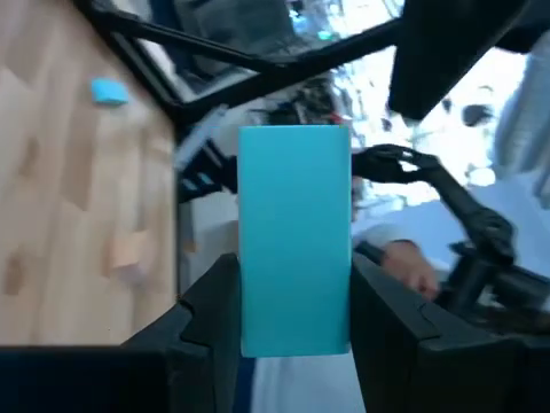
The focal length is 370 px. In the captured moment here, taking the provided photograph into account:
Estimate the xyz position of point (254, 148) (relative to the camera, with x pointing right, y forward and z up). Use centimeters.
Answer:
(-0.5, 9.3, 1.4)

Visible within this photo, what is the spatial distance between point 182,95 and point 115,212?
1.183 feet

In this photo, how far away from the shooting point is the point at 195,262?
268.2 centimetres

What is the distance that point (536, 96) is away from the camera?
2.915m

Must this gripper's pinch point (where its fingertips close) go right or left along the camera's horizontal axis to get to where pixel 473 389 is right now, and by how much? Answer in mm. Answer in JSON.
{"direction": "right", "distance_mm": 20}

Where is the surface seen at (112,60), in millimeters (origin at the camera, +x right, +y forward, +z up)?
(-250, 561, 225)

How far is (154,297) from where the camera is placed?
0.473m

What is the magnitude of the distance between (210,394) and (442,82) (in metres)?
0.107

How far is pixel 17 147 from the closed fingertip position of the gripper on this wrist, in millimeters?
345

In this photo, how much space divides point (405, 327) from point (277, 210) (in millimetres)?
40

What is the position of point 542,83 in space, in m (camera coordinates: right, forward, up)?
(1.983, 2.824, 0.914)

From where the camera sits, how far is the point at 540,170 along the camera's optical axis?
10.393 feet

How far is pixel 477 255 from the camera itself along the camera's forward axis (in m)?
0.608

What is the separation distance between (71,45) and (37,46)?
2.84 inches

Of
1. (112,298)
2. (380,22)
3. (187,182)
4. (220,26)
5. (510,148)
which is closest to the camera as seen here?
(112,298)

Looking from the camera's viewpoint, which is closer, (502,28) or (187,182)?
(502,28)

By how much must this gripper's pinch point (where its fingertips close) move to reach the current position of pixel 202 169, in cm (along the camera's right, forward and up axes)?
(-17.0, 72.4, 10.4)

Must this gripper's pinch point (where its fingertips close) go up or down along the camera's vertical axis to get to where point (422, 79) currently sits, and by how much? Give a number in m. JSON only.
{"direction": "up", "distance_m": 0.059}

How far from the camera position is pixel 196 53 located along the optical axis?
60.3cm

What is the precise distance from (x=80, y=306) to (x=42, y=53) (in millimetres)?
290

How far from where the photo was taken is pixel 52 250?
339 millimetres

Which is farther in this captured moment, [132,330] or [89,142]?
[89,142]

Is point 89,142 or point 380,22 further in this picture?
point 380,22

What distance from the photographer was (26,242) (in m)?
0.315

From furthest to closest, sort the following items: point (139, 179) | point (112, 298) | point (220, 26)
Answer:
point (220, 26) > point (139, 179) > point (112, 298)

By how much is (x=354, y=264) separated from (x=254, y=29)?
2697 millimetres

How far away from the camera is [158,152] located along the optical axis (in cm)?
61.6
